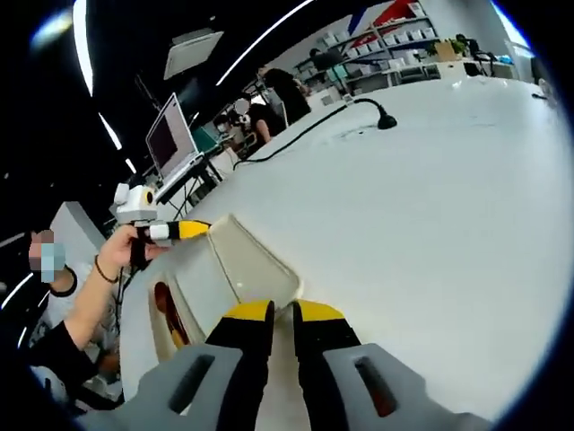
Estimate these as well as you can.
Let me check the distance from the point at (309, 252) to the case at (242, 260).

8.2 cm

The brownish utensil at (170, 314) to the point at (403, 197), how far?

26.9 cm

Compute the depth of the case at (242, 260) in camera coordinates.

20.1 cm

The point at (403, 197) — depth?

14.4 cm

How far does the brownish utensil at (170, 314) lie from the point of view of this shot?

16.5 cm

